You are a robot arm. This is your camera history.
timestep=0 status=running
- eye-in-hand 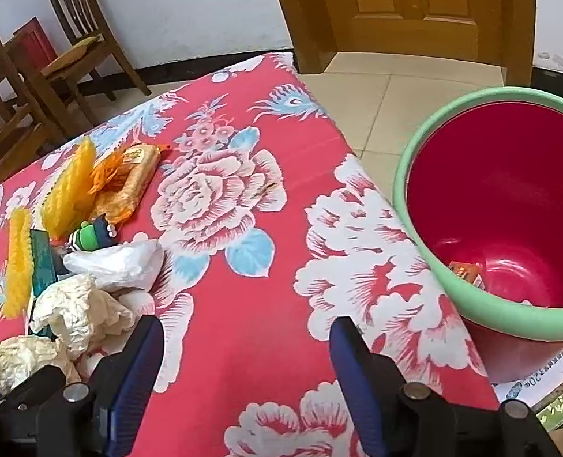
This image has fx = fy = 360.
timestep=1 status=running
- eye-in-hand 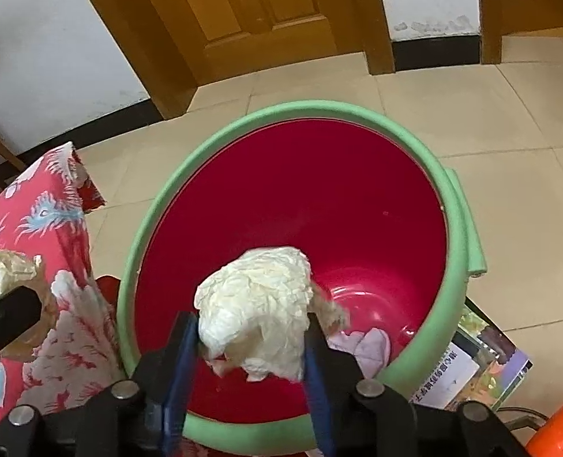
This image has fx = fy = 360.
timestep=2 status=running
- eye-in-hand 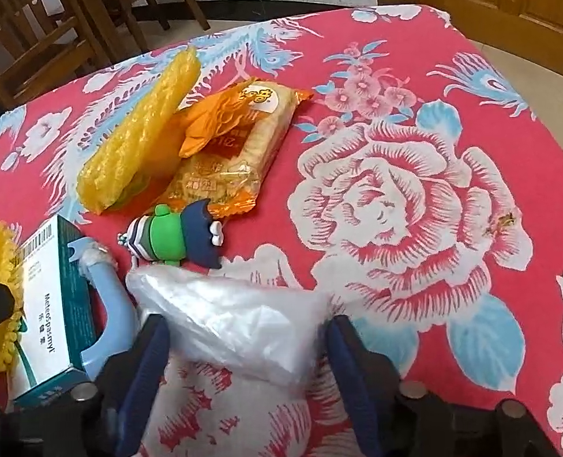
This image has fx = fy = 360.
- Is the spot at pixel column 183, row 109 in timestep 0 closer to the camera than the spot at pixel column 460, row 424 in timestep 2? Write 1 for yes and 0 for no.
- 0
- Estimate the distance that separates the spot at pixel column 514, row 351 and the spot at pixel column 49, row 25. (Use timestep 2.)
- approximately 120.3 cm
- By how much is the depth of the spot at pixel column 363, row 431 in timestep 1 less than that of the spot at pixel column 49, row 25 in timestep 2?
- 69.3 cm
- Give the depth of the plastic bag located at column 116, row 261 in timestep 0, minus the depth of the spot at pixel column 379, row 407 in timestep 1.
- 14.5 cm
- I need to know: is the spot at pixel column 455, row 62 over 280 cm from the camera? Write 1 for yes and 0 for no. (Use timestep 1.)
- 0
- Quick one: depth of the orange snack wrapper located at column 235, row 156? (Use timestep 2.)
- approximately 16.6 cm
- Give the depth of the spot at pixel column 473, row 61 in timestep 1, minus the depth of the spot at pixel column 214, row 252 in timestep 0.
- 85.2 cm
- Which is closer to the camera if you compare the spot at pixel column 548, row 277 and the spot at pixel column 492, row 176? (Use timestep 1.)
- the spot at pixel column 548, row 277
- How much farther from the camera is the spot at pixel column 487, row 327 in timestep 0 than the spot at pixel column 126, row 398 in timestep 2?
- 11.5 cm
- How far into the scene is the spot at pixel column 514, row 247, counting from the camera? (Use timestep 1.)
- approximately 69.0 cm
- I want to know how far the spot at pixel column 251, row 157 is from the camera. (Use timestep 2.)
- approximately 16.6 cm
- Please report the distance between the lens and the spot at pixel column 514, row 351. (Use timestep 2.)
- approximately 11.0 cm
